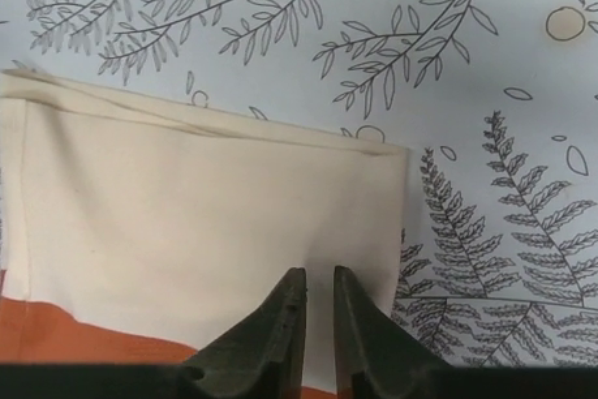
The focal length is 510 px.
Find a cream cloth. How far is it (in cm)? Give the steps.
Position in the image: (156, 214)
Endpoints: (166, 338), (212, 111)
Size in the image = √((212 - 166)² + (338 - 111)²) = 232 px
Actual size ≈ 8.1 cm
Distance from the camera = focal length × actual size / size in the image = 510 × 8.1 / 232 = 17.8 cm
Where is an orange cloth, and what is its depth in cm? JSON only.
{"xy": [31, 331], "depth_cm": 19.4}
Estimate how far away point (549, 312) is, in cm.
13.9
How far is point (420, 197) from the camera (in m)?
0.144
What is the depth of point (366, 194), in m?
0.147
